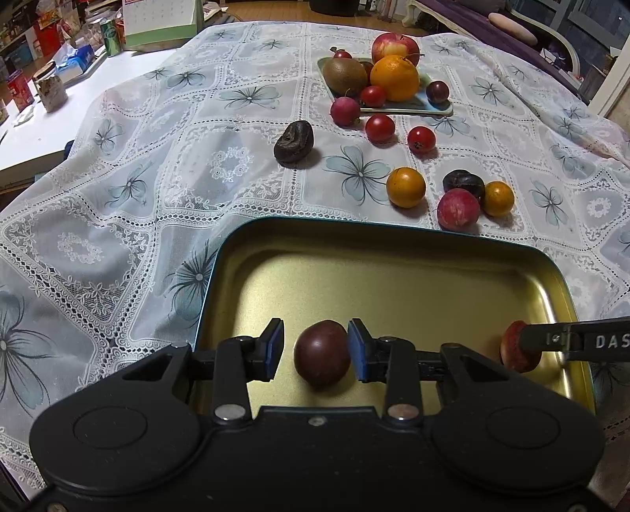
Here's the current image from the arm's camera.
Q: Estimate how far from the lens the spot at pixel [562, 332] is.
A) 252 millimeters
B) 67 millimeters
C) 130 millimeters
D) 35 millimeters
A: C
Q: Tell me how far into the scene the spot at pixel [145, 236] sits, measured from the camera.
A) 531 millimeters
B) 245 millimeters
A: B
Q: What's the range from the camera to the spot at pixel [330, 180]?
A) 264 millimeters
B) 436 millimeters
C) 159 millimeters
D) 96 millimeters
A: A
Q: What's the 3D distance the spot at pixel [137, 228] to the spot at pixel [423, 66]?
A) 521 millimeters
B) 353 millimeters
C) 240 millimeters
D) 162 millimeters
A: A
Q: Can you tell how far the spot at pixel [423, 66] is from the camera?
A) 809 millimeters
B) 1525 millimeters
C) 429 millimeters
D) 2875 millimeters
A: C
